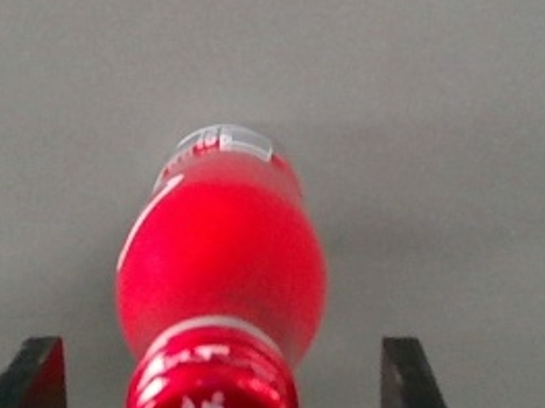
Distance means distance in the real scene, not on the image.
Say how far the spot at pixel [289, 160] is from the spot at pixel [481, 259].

0.085 meters

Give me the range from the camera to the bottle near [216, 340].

0.127 meters

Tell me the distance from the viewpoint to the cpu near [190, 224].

I can't see the cpu here.

